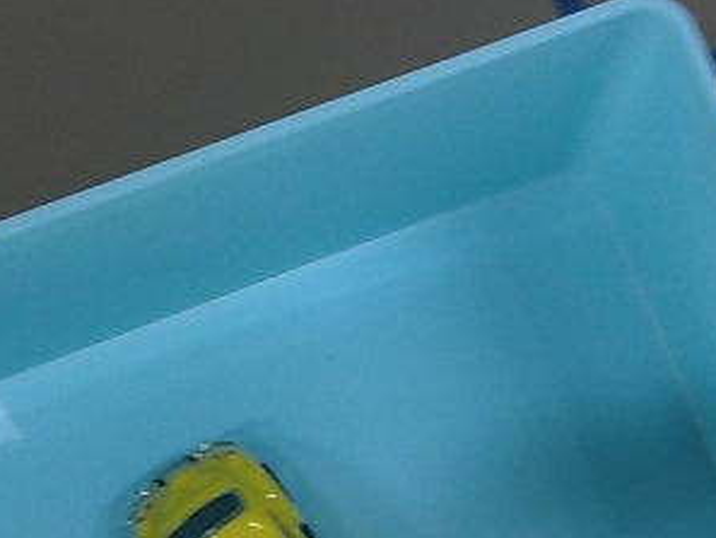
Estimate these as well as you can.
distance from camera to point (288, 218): 35.0 cm
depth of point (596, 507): 38.2 cm
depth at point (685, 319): 37.2 cm
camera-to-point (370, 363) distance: 39.3 cm
